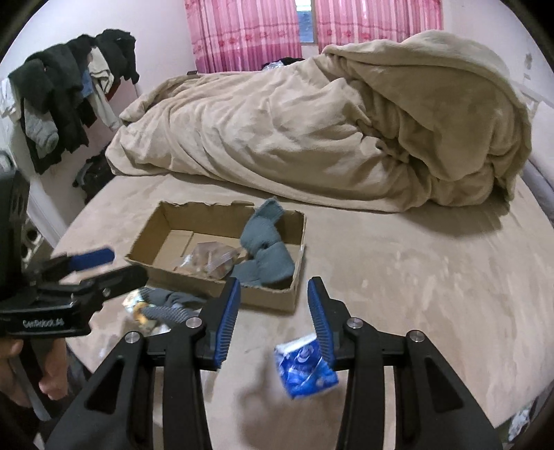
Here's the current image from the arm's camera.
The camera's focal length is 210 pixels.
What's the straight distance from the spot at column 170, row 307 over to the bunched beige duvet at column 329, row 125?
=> About 360 mm
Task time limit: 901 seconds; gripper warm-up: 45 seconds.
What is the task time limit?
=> 901 seconds
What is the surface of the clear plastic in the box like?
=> The clear plastic is crinkled and wrinkled.
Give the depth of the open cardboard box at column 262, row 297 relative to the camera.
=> About 237 mm
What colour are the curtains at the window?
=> The curtains are pink.
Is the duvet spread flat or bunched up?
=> The duvet is bunched up at the far side of the bed.
